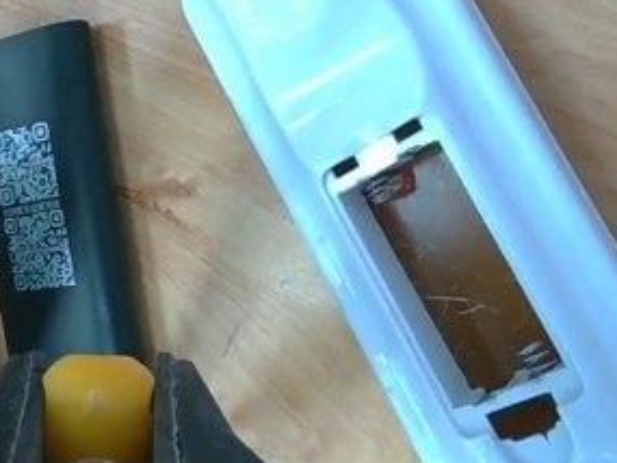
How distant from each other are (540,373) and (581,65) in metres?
0.056

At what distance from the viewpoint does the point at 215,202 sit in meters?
0.218

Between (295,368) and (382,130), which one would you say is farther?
(295,368)

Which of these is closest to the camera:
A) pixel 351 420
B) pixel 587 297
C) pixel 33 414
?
pixel 33 414

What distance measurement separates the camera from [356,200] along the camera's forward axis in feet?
0.618

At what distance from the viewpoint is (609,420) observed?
17.0 cm

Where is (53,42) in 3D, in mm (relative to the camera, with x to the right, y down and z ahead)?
(-60, -45, 213)

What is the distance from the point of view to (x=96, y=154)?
0.215 m

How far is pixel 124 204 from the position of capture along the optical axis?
0.748ft

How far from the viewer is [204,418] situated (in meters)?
0.112

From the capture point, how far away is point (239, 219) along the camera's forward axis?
0.710 ft

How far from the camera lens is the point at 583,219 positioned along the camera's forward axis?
174 mm

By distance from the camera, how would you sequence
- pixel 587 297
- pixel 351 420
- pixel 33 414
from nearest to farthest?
pixel 33 414 → pixel 587 297 → pixel 351 420

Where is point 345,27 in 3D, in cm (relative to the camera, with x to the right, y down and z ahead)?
(0.6, -3.8, 17.8)

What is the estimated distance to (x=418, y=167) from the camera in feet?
0.621

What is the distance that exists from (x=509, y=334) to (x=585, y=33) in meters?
0.056

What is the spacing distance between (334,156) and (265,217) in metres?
0.036

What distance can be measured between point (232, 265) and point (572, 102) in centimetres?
7.9

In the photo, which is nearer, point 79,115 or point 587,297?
point 587,297

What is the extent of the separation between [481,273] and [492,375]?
20 mm

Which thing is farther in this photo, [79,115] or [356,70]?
[79,115]

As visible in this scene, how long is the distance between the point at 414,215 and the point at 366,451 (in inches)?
2.19

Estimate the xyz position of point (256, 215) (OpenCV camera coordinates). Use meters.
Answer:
(-0.012, -0.004, 0.214)
